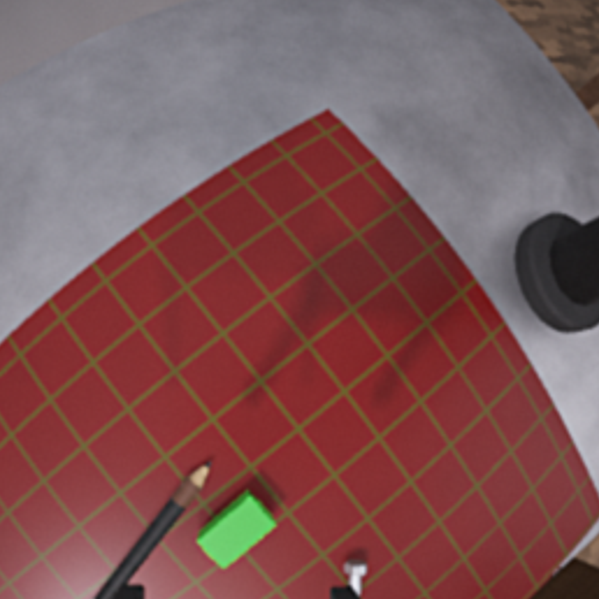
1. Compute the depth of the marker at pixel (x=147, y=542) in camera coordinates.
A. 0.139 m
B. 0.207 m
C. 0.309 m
B
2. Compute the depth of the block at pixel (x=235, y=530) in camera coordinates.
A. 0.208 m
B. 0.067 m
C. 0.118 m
A
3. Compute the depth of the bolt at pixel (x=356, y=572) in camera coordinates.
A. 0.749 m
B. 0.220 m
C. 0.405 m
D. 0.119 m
B
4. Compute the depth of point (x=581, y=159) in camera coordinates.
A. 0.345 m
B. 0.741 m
A
